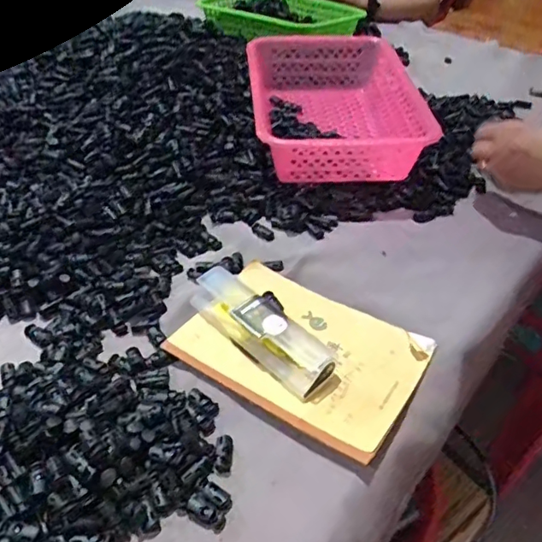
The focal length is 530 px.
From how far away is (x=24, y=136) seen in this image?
0.715 m

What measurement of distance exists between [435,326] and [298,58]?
493mm

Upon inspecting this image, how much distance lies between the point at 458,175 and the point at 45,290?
51.7cm

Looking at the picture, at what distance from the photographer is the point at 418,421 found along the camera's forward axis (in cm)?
44.2

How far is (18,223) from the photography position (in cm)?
56.7

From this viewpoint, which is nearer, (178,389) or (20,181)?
(178,389)

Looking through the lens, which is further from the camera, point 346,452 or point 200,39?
point 200,39

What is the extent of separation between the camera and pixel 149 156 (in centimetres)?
65.7

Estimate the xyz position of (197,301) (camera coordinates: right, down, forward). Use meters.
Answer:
(-0.071, 0.030, 0.520)

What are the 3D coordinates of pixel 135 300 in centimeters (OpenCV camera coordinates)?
(-13.5, 2.9, 53.1)

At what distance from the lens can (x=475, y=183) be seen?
69.3cm

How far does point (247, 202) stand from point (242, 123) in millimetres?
154

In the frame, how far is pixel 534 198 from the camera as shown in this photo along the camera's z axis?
24.64 inches

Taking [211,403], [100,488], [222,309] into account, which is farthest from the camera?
[222,309]

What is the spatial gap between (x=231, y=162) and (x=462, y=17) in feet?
6.003

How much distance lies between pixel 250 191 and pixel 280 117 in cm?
15.8

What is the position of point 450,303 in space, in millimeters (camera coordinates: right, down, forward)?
(179, 32, 531)

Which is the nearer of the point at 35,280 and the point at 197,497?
the point at 197,497

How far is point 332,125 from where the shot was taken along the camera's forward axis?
770 millimetres

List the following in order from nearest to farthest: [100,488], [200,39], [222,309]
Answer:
[100,488]
[222,309]
[200,39]

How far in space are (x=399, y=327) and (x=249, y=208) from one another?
233 mm

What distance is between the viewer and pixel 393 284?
54.1 cm

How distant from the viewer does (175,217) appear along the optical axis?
622mm
